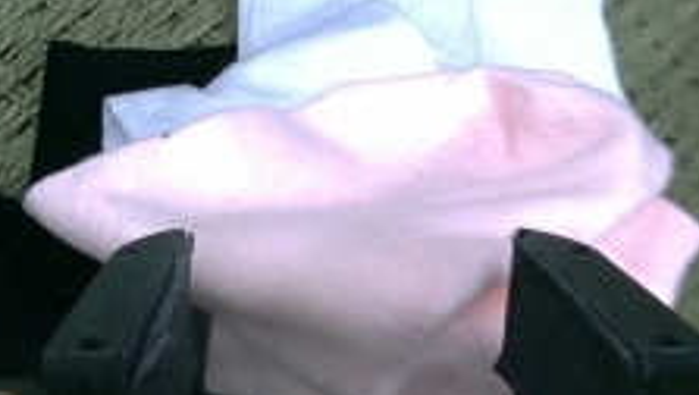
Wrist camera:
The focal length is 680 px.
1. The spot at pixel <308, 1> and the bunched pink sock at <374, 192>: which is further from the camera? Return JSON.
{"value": "spot at pixel <308, 1>"}
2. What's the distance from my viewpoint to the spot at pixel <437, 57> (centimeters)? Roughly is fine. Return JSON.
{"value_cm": 18}
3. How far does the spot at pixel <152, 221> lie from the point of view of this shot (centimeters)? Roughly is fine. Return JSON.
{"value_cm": 12}
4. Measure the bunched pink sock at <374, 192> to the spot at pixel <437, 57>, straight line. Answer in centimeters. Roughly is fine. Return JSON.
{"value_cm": 6}
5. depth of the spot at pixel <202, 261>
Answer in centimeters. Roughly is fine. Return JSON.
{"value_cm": 12}
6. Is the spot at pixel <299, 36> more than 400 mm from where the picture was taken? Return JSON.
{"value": false}
